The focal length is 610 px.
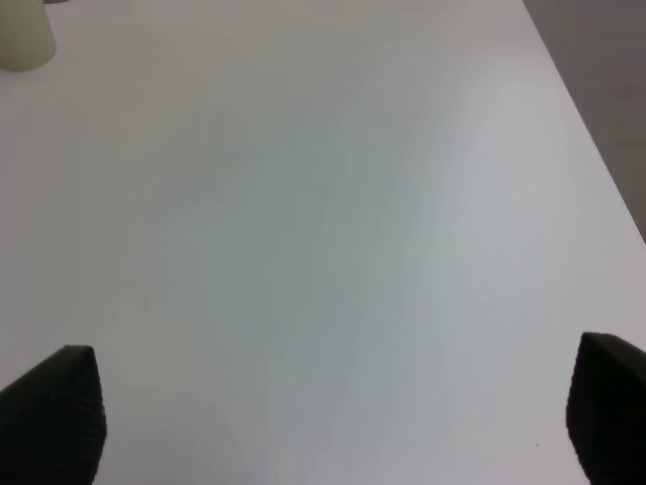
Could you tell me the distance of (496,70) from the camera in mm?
539

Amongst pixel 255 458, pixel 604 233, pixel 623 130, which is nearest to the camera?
pixel 255 458

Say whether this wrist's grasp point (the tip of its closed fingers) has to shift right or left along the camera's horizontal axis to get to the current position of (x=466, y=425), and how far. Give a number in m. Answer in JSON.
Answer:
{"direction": "right", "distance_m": 0.076}

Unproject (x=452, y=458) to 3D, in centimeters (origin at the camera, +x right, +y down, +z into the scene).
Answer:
(7.0, 11.3, 32.6)

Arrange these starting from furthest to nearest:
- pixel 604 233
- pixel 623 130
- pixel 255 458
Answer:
pixel 623 130 → pixel 604 233 → pixel 255 458

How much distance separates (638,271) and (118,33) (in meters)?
0.475

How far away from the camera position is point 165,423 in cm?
33.3

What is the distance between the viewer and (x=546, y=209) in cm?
43.8

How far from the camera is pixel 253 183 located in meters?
0.448

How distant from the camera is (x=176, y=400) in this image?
34.2cm

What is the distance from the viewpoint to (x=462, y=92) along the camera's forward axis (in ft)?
1.703

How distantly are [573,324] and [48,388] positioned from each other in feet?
1.134

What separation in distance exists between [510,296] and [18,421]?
0.343 meters

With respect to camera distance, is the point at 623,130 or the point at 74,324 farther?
the point at 623,130

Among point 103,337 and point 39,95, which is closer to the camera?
point 103,337

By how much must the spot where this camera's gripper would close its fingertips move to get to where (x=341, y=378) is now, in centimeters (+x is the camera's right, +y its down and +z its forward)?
(0.7, 4.6, 23.3)

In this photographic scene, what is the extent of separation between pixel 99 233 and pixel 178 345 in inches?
4.21

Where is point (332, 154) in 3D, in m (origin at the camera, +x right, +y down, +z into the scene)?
(0.009, -0.071, 0.469)

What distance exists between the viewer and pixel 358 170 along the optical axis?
459 mm

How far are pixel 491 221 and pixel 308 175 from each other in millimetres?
136

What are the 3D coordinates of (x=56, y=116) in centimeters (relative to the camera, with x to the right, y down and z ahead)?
(-21.1, -10.3, 48.9)

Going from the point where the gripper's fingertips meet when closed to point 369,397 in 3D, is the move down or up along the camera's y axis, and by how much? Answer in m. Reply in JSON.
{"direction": "down", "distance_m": 0.055}

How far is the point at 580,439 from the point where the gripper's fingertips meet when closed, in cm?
4.5

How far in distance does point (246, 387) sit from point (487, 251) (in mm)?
185

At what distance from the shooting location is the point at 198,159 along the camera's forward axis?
46.2cm

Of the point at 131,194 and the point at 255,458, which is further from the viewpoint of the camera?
the point at 131,194

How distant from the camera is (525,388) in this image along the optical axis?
35.3 cm
